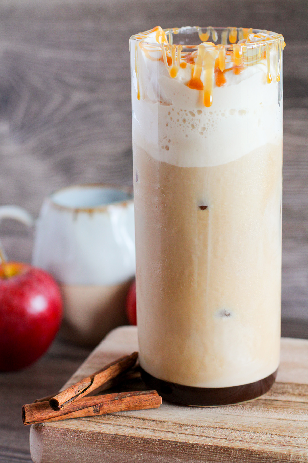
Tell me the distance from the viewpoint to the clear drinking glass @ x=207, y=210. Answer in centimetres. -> 29.0 centimetres
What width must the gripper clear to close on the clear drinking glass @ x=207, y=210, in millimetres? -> 59 millimetres
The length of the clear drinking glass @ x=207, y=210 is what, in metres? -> 0.155 metres
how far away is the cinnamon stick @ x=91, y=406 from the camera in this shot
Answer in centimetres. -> 31.0 centimetres
